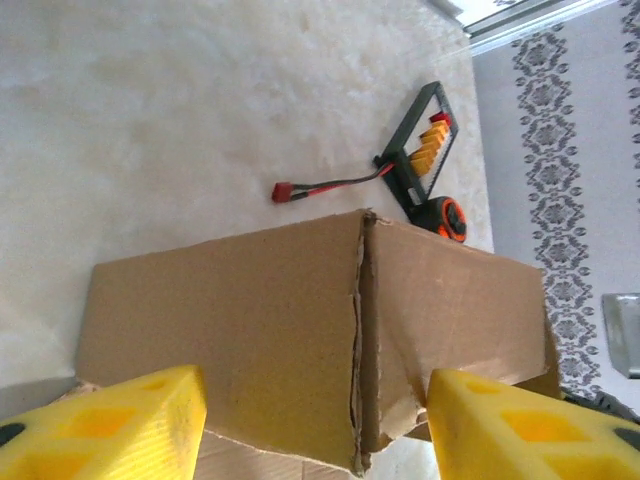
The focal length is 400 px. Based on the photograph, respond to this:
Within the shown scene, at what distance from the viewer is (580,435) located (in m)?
0.063

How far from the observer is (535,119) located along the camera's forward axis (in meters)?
0.594

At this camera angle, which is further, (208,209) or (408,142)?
(408,142)

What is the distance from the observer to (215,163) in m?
0.236

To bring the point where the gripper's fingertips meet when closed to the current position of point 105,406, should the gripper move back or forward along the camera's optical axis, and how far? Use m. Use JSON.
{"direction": "back", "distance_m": 0.022}

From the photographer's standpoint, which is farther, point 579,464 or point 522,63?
point 522,63

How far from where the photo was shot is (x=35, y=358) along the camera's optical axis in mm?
164

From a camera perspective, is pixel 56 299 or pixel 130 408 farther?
pixel 56 299

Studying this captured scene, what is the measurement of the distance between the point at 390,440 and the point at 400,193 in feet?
1.053

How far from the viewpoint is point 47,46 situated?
17.4 cm

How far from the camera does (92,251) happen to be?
0.183m

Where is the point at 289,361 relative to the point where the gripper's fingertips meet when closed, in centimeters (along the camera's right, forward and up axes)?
(-0.7, 0.3, 0.5)

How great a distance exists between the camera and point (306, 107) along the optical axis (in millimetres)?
299

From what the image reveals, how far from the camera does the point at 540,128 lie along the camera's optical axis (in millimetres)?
592

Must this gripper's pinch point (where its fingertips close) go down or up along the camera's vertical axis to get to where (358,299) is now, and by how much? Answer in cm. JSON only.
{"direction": "up", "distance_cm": 2.2}

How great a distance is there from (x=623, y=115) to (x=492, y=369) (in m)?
0.570

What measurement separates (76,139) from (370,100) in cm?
26.0

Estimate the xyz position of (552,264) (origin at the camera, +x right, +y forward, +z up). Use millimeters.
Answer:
(369, 602, -33)

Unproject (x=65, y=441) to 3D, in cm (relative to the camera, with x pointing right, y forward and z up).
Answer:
(-3.9, 6.1, -3.1)

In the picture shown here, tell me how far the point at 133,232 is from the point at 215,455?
0.437 ft

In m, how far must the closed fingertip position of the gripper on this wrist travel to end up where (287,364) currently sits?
0.009

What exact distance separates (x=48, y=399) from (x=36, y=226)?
7.4cm

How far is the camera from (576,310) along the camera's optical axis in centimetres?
58.7

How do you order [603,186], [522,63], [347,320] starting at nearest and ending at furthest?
[347,320] < [603,186] < [522,63]

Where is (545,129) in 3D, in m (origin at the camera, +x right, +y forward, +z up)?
(0.350, 0.588, 0.172)

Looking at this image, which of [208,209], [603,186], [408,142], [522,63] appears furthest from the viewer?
[522,63]

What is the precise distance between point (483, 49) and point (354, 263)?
673 mm
